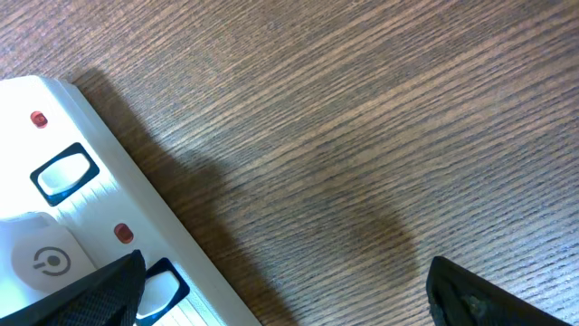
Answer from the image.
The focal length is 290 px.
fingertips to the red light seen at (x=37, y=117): 104 mm
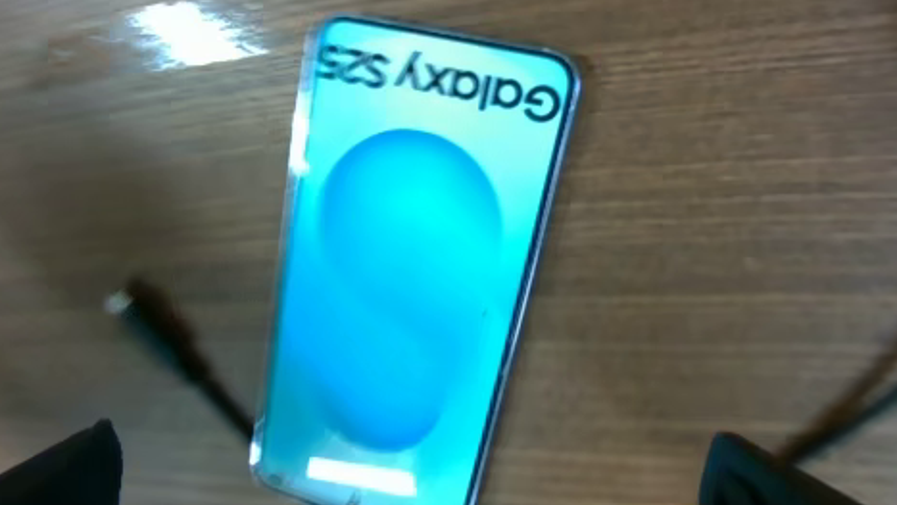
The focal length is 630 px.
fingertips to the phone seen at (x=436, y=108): 89 mm
